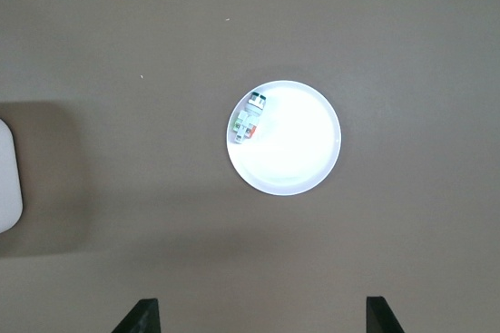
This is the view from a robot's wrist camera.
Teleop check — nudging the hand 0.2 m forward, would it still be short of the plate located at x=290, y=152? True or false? True
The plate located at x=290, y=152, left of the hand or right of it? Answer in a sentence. Measured against the claw, the plate located at x=290, y=152 lies right.
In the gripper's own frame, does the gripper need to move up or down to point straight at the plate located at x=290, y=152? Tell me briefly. Go up.
